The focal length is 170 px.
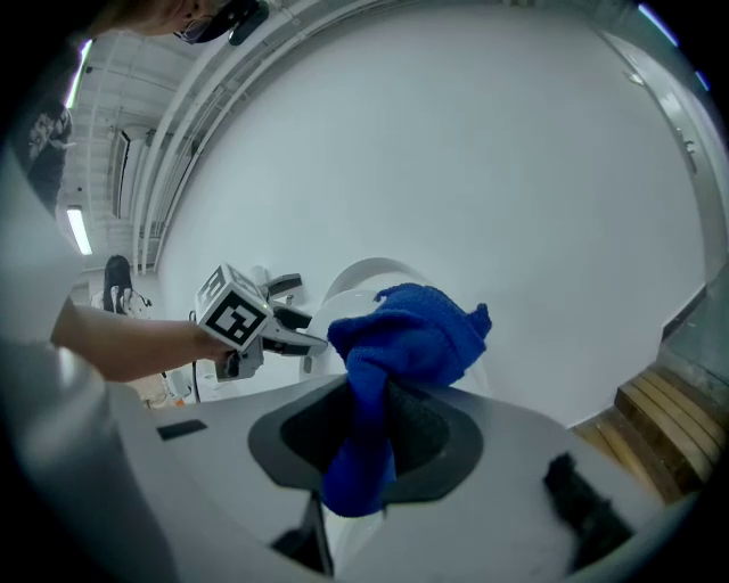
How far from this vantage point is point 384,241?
0.54 meters

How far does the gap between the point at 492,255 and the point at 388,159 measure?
0.45 m

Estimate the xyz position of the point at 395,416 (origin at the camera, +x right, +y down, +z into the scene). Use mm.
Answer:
(17, 74, 88)

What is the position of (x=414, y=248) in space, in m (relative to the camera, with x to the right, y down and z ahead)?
(0.143, -0.131, 0.513)

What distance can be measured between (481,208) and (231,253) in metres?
1.24

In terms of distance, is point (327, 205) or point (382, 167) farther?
point (327, 205)

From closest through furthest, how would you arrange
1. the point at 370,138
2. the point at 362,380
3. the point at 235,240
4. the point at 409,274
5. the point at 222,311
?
the point at 362,380, the point at 222,311, the point at 409,274, the point at 370,138, the point at 235,240

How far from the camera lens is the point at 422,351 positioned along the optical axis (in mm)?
103

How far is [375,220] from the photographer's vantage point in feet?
1.79

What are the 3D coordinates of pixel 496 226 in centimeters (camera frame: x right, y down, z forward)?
(37.0, -18.9, 41.2)

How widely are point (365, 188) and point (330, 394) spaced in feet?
2.03

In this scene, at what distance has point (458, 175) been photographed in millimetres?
429

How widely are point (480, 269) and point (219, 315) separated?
0.58 metres

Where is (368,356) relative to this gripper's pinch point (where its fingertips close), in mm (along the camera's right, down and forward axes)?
(8, -13, -6)

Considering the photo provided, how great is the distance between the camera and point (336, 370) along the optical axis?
1.465 ft

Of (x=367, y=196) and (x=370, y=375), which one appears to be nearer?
(x=370, y=375)

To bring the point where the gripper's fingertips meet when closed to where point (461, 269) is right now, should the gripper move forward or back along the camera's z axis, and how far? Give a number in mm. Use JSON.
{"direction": "forward", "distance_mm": 360}

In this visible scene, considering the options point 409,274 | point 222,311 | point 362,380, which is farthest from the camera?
point 409,274

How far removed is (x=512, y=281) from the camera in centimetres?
41.8

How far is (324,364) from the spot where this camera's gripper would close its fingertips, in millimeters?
384

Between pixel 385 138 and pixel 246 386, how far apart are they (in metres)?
1.69

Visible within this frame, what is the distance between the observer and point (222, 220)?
0.90 meters

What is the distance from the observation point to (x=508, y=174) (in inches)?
14.56

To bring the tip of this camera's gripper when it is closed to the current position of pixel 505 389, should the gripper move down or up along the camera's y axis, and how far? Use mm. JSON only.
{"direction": "down", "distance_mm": 286}

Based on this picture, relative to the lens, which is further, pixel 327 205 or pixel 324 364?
pixel 327 205

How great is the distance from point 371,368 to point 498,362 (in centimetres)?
58.5

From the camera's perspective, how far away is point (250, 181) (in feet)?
2.52
